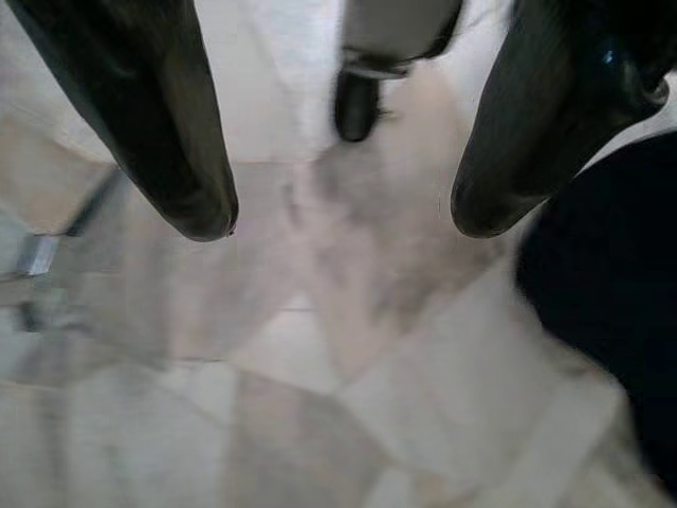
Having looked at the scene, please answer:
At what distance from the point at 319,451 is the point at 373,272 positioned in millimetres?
361

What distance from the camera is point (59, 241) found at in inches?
12.97

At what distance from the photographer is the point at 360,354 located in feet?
2.322

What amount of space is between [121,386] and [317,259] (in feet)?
1.479

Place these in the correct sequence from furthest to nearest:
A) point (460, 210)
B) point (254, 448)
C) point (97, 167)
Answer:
point (254, 448) > point (97, 167) > point (460, 210)

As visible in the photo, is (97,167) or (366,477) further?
(366,477)

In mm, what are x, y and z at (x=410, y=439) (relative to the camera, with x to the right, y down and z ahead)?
(136, 333, 794)

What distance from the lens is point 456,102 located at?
0.643 metres

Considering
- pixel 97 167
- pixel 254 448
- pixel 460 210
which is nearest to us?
pixel 460 210

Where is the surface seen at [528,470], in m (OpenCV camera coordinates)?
(0.381, 0.417, 0.843)

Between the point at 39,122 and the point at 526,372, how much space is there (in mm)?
926

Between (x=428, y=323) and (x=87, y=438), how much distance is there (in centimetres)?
69.0

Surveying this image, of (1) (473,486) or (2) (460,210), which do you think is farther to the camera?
(1) (473,486)

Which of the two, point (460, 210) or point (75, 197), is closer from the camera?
point (460, 210)

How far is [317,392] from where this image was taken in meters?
0.731

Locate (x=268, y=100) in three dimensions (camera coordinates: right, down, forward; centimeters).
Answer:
(-10.5, -24.3, 63.3)

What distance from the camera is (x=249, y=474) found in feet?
2.634

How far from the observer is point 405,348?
0.717m

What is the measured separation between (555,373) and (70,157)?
0.928m

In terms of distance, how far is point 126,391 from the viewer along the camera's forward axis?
78.1cm

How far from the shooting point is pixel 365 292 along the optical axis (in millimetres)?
682

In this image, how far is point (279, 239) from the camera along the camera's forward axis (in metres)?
0.664

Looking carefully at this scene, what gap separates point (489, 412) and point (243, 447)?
47.1 cm
